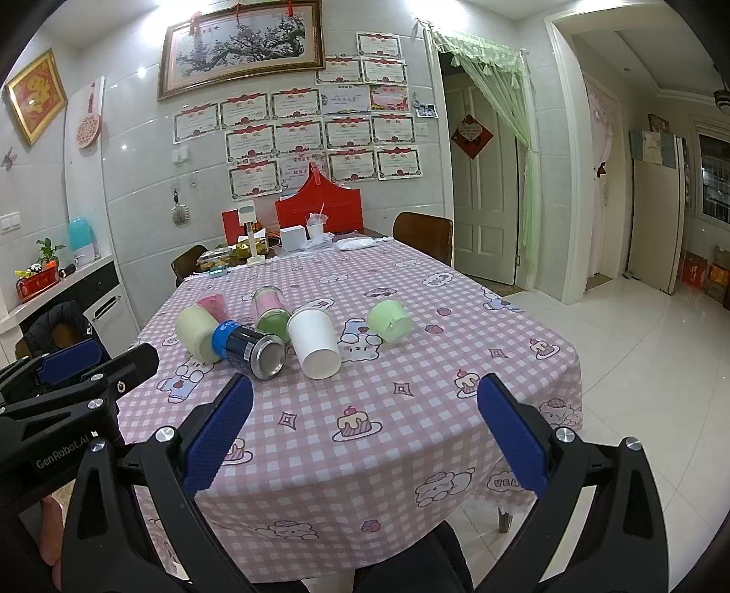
distance camera point (533, 204)
(in centimetres)
Answer: around 190.1 cm
So how far is point (251, 359) from point (304, 213)? (in centimetres)
Answer: around 105.4 cm
Depth reading at point (251, 359)? (in centimetres)
Answer: around 33.9 cm
Point (304, 213) and point (145, 332): which one is nearer to the camera?
Answer: point (145, 332)
If I'm looking through this camera, how far away is point (186, 373)? (in centimetres)
Answer: around 38.5 cm
Not the pixel distance, the real one: how far is point (312, 403) from point (145, 332)? (in centimetres)
Answer: around 50.8 cm
